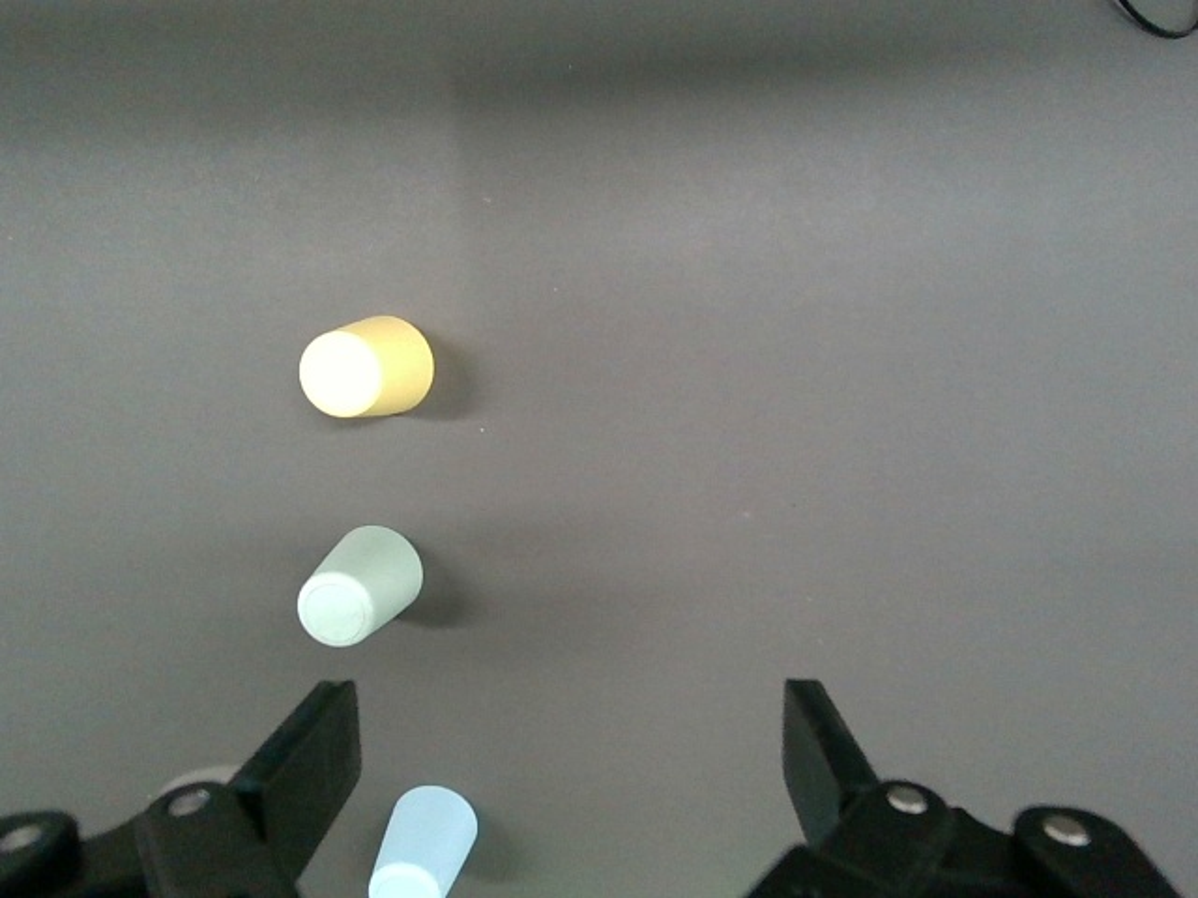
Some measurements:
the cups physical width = 66 millimetres
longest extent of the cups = 102 millimetres
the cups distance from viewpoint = 508 millimetres
